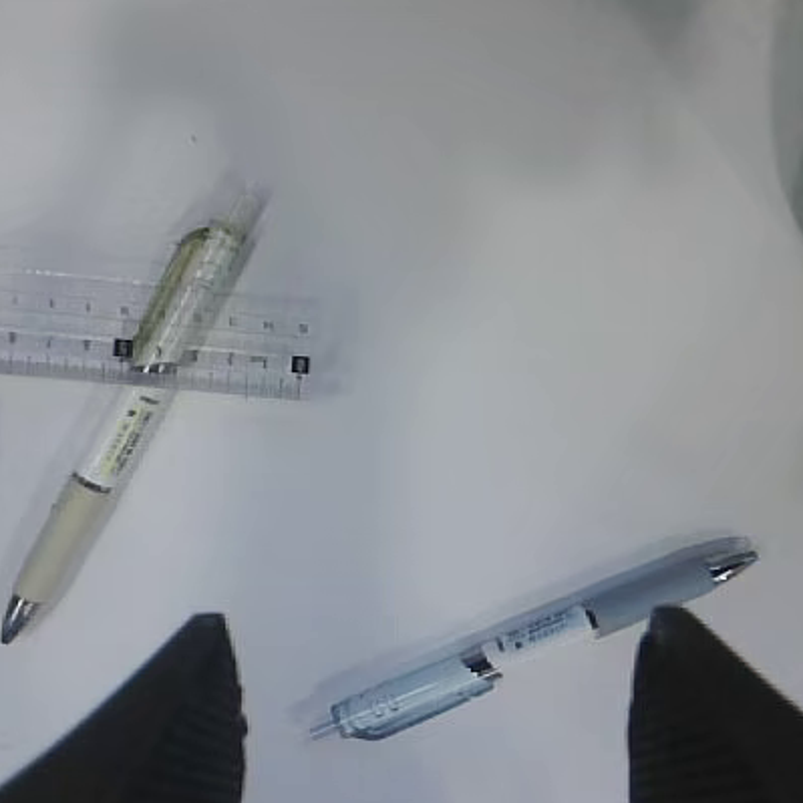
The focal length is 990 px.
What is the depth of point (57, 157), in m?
0.285
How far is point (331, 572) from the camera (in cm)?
30.4
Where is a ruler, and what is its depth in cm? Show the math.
Location: (39, 323)
Opposite edges: (46, 377), (57, 273)
Size in the image = √((57 − 46)² + (377 − 273)²) = 105 px
Real size ≈ 3.0 cm
Depth = focal length × real size ÷ size in the image = 990 × 3.0 ÷ 105 = 28.3 cm
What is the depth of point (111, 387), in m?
0.288
